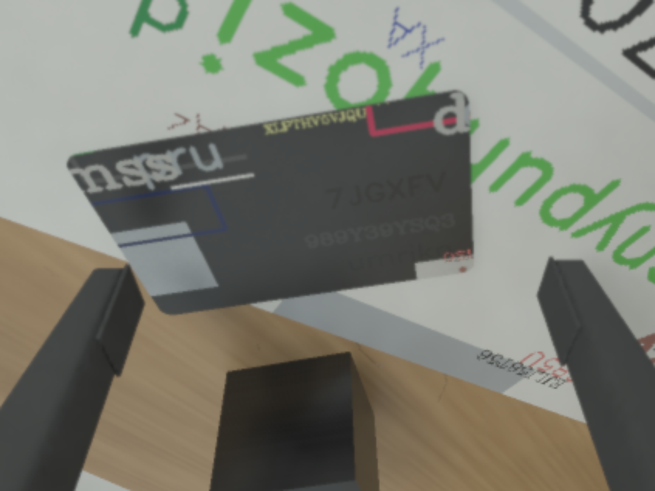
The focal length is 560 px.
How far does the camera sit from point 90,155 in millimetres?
121

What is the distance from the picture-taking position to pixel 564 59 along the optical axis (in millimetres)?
106

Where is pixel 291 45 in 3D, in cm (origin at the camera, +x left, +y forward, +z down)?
(0.7, 10.4, -3.7)

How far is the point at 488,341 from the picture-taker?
16.9 cm

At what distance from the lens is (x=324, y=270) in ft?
0.48

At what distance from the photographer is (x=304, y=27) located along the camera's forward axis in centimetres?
10.2

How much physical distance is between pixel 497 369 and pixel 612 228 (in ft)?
0.21

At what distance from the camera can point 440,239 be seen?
13.8cm

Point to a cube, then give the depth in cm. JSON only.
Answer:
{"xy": [296, 443], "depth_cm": 15.5}

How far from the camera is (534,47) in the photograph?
10.4 centimetres

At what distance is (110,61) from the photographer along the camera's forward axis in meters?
0.11

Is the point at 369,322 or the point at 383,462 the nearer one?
the point at 369,322

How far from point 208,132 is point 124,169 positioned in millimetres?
21

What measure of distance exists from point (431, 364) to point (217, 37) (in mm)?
119

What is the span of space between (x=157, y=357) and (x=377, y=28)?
119 millimetres

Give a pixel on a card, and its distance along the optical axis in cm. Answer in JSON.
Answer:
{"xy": [291, 203], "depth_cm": 13.0}

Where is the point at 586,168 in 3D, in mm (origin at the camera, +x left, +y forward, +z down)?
(-59, 124, -18)

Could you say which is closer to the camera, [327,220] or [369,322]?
[327,220]
